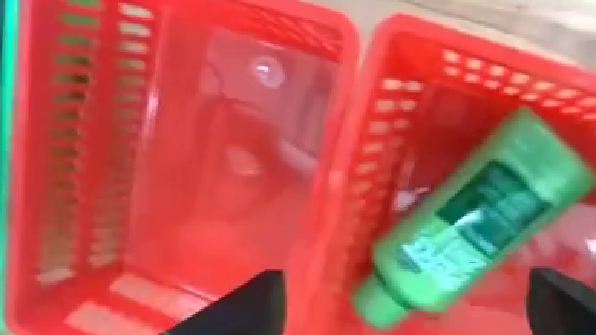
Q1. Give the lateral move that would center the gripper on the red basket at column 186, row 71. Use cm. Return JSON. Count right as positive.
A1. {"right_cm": -8.9}

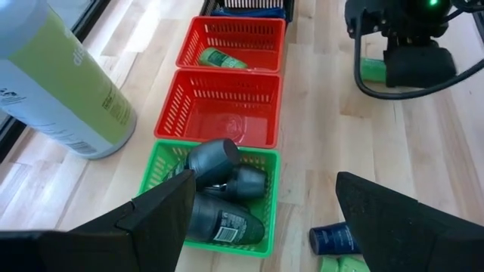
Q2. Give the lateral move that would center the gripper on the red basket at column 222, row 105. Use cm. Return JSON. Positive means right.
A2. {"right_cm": -4.5}

